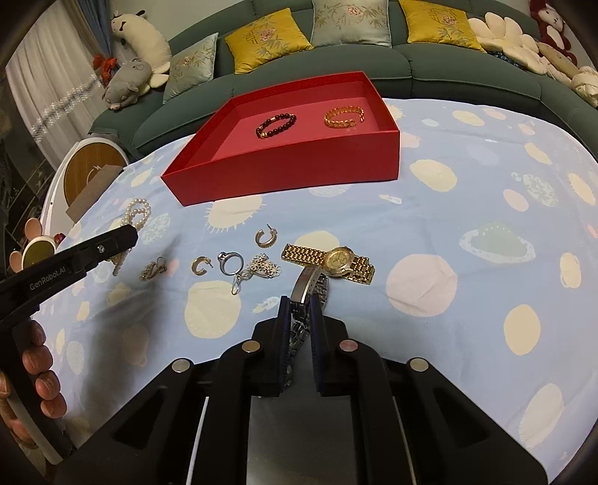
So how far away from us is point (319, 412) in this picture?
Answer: 0.100 m.
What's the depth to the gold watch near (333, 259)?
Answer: 0.150 m.
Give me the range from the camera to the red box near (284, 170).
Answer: 0.194 m.
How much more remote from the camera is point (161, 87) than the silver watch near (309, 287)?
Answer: 0.939 m.
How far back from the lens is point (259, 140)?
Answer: 0.301 m.
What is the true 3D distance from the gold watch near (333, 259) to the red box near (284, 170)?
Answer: 0.093 m.
